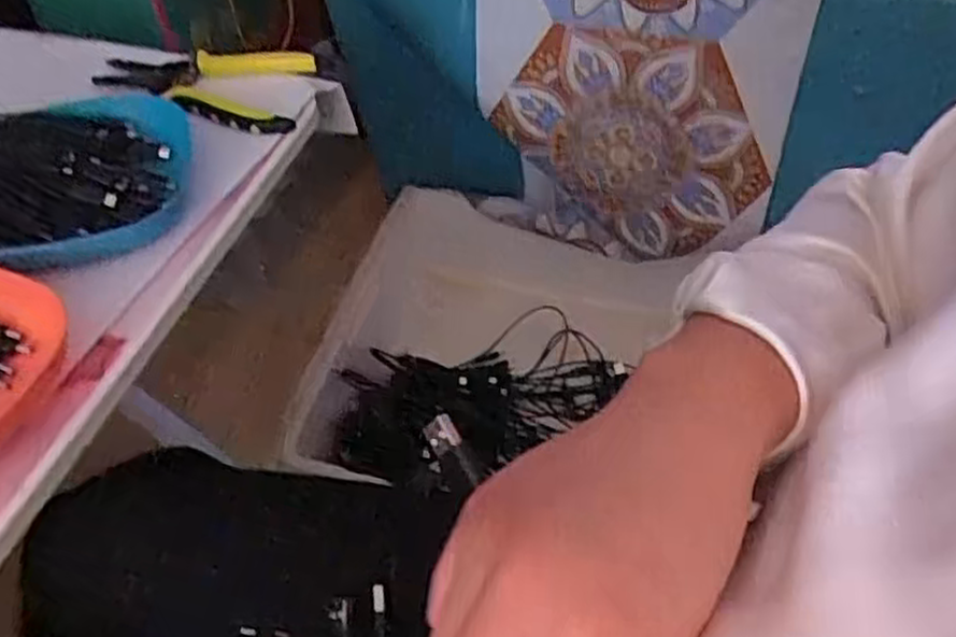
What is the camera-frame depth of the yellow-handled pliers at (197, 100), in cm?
59.0
